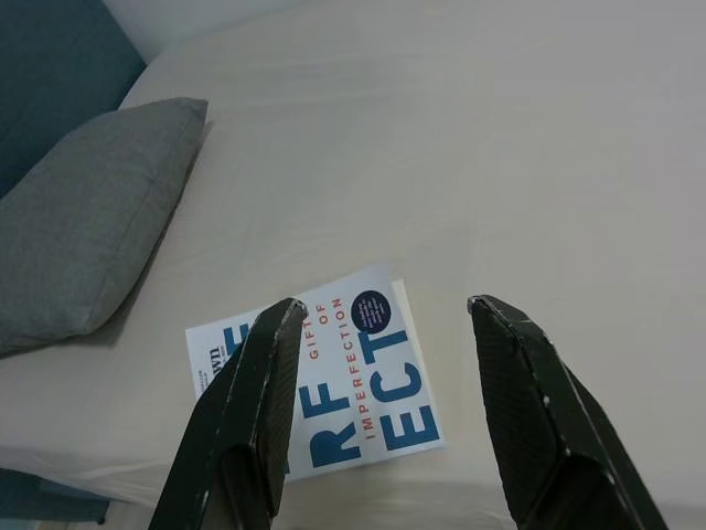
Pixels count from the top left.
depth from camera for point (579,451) Approximately 6.5 centimeters
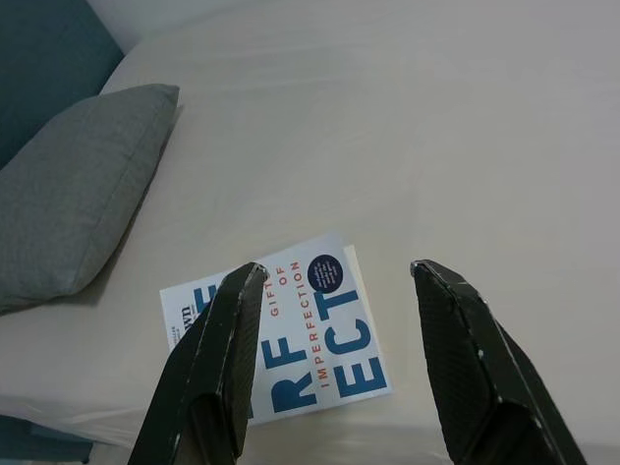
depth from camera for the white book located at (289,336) Approximately 35.9 centimeters
